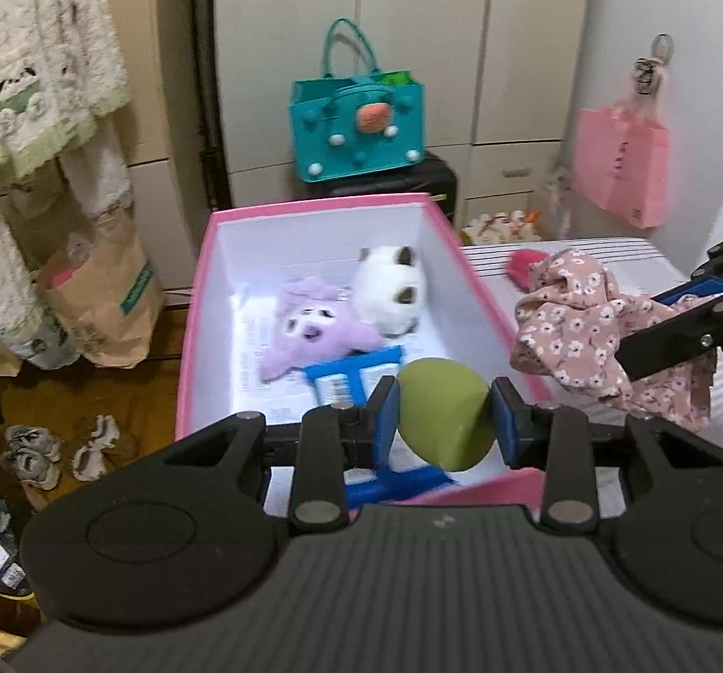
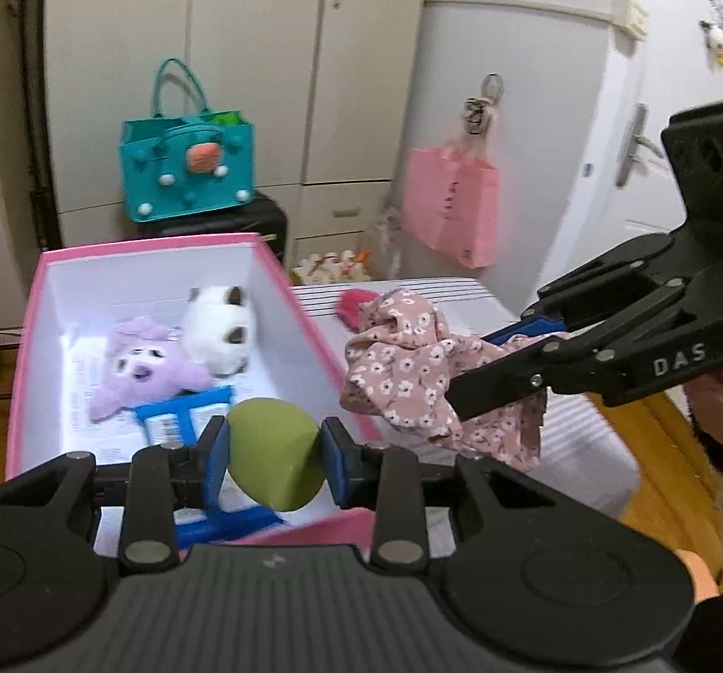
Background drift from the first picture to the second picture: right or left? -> Left.
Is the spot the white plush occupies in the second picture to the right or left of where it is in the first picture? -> Left.
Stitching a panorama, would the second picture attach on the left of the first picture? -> No.
